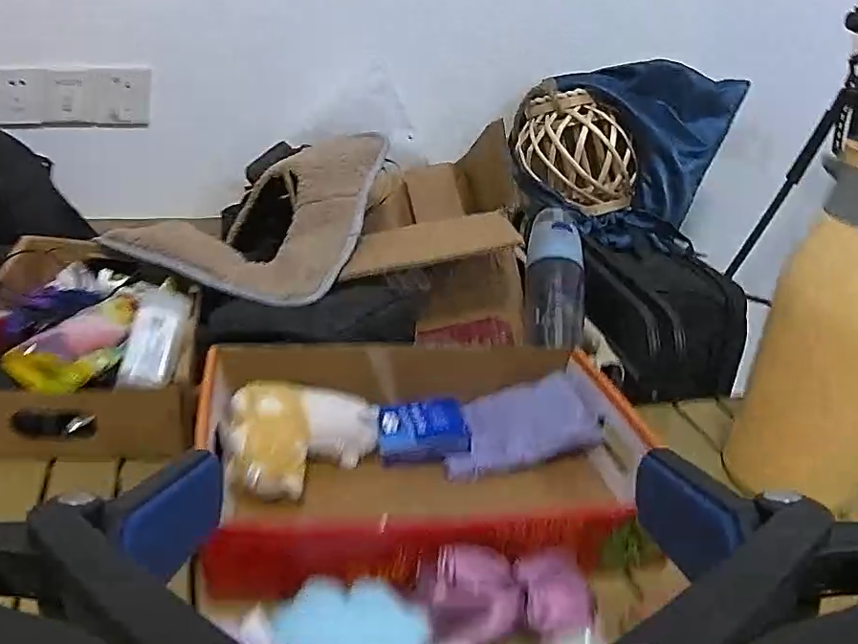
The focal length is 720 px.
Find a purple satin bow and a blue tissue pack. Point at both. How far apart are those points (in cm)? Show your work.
Purple satin bow: at (478, 596), depth: about 38.9 cm
Blue tissue pack: at (420, 428), depth: about 57.0 cm
Difference in the image plane: about 7.5 cm
Depth difference = 57.0 - 38.9 = 18.1 cm
Distance = sqrt(difference in the image plane^2 + depth difference^2) = sqrt(7.5^2 + 18.1^2) = 19.6 cm
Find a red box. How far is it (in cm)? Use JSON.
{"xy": [282, 541], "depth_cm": 38.8}
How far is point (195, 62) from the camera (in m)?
1.002
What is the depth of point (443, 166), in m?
1.052
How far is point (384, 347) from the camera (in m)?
0.614
